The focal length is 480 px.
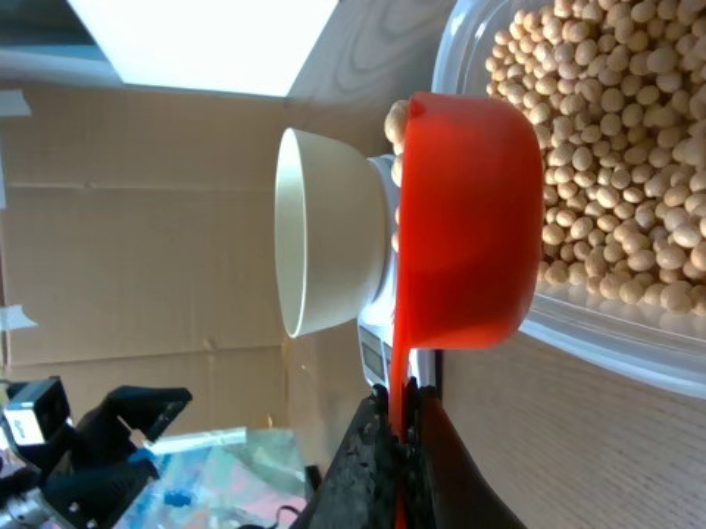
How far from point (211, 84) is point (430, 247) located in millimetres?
1103

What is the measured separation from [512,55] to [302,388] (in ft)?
2.936

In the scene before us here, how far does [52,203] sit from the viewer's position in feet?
3.457

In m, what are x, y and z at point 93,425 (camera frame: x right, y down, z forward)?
(-0.245, 0.152, 0.467)

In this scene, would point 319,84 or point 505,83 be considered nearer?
point 505,83

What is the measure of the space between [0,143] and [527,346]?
1.159 meters

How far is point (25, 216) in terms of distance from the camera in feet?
3.428

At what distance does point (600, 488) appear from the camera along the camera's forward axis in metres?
0.204

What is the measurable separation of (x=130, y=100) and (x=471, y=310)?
1161mm

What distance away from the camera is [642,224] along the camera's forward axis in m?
0.130

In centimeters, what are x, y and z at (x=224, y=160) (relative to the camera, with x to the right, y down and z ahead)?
(-29.7, -24.1, 113.0)

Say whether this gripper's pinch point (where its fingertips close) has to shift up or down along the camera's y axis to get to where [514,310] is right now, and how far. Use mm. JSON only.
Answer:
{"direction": "up", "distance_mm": 25}

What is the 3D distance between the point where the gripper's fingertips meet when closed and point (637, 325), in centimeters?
6.9

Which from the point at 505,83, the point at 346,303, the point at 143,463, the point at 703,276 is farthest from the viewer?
the point at 143,463

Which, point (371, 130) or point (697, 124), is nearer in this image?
point (697, 124)

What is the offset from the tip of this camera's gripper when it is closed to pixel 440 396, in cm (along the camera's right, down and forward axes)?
(6.1, 6.6, 26.5)

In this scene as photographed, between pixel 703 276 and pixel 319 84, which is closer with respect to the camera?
pixel 703 276

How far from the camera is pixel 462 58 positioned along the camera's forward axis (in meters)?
0.180

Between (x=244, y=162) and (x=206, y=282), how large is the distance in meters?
0.297

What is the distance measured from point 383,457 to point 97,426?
483 mm

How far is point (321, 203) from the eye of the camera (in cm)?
31.8

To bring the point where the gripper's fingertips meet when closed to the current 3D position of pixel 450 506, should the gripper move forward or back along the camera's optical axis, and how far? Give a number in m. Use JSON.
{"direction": "back", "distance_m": 0.037}

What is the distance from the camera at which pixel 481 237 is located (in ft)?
0.291

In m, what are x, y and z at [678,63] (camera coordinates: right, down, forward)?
(0.090, -0.056, 0.125)

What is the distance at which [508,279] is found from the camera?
0.300 feet

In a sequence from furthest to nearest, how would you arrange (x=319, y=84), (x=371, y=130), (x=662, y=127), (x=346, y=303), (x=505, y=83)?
1. (x=319, y=84)
2. (x=371, y=130)
3. (x=346, y=303)
4. (x=505, y=83)
5. (x=662, y=127)

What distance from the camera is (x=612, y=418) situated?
198 mm
